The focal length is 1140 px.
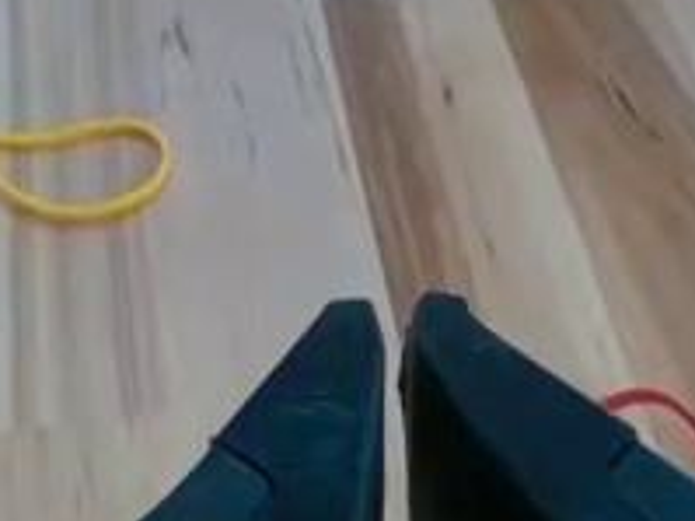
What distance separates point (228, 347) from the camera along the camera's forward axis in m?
0.23

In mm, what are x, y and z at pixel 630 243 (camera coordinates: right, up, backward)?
(61, 4, -250)

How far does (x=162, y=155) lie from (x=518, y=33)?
3.80 inches

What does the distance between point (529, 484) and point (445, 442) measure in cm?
1.5

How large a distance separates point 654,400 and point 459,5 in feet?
0.38

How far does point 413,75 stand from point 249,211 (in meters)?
0.06

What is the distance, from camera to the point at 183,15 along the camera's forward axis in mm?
287

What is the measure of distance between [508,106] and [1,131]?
0.396 ft

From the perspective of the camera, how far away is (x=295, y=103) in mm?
270

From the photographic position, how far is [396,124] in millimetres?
267

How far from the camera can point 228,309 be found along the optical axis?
9.33 inches

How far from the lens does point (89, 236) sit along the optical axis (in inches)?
9.71

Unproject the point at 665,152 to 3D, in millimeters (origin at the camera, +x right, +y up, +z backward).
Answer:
(73, 25, -264)

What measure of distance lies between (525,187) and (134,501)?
0.11 meters

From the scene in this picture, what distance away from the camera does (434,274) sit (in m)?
0.24

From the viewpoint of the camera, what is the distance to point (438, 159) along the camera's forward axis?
26.1 centimetres

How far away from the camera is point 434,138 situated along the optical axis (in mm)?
266

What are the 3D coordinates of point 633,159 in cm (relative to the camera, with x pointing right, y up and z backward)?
(6.6, 2.4, -26.3)
